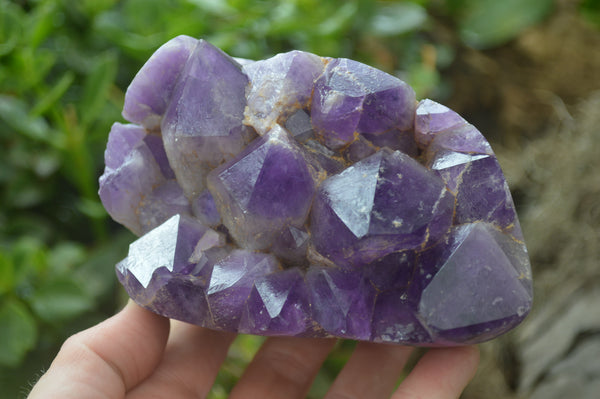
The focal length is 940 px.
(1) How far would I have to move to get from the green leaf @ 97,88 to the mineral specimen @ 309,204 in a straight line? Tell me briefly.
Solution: Just about 138 mm.
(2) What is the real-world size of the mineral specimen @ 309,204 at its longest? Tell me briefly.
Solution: Around 132 mm long.
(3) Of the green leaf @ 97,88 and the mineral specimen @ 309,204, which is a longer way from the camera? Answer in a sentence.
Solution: It's the green leaf.
